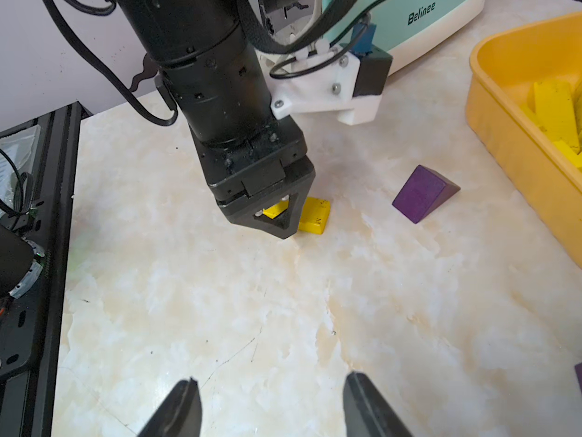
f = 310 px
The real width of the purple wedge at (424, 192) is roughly 0.03 metres.
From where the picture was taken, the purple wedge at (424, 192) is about 0.28 metres away.
